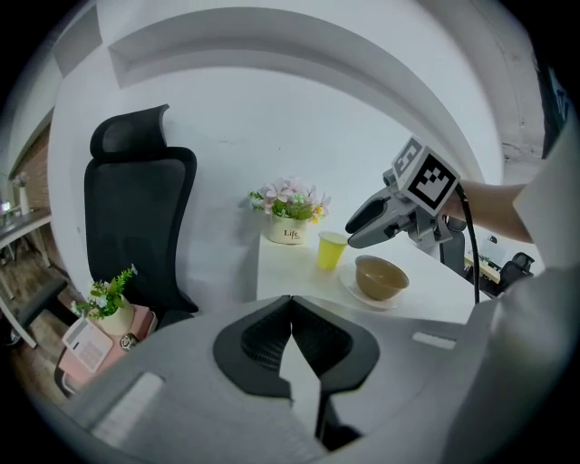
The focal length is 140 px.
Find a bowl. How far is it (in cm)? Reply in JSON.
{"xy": [390, 281], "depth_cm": 24.9}
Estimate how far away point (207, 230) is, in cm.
46.3
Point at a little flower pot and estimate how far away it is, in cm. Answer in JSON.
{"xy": [285, 231], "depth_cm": 39.2}
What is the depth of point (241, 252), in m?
0.514
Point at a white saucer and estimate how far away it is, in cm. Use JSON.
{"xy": [347, 271], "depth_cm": 30.4}
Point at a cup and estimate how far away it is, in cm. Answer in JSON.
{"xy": [333, 244], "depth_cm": 28.5}
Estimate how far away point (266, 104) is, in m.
0.351
